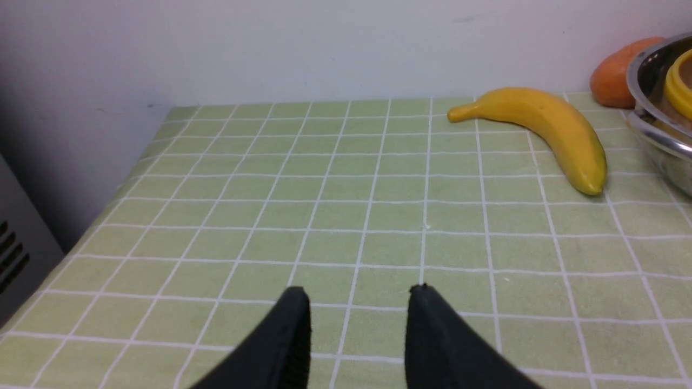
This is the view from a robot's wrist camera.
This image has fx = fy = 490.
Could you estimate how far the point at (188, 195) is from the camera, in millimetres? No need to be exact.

452

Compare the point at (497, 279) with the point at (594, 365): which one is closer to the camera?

point at (594, 365)

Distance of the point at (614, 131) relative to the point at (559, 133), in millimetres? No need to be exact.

79

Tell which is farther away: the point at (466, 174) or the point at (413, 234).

point at (466, 174)

